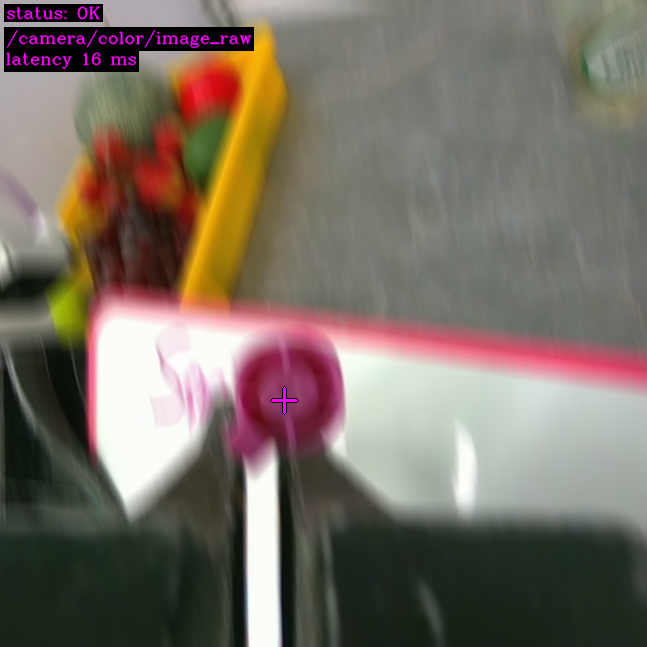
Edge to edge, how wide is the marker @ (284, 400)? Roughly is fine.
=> ~19 mm
